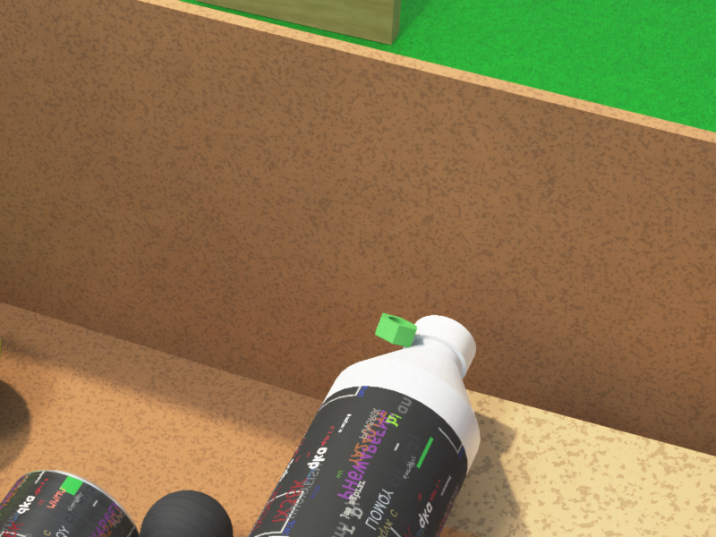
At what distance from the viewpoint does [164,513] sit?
0.727 metres

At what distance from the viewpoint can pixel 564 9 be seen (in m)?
2.596

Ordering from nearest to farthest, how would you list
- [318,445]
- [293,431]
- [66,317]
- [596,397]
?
1. [318,445]
2. [596,397]
3. [293,431]
4. [66,317]

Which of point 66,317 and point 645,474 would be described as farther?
point 66,317

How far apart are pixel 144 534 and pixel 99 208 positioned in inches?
6.89

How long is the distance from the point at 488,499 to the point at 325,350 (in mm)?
152

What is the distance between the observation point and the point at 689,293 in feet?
2.320

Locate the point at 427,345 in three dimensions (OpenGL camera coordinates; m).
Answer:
(0.030, -0.033, -0.699)

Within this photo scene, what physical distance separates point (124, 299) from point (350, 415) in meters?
0.241

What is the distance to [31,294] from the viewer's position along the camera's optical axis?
0.874 meters

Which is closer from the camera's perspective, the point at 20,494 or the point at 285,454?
the point at 20,494

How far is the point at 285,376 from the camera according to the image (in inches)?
33.02

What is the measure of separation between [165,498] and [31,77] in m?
0.211

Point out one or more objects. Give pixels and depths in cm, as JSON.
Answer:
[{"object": "bottle", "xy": [384, 446], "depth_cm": 63.0}]

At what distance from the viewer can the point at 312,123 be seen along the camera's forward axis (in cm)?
72.7

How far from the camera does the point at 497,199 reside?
0.715 metres

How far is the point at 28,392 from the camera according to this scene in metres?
0.837

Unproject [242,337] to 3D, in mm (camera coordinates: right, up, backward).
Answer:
(-60, -36, -833)
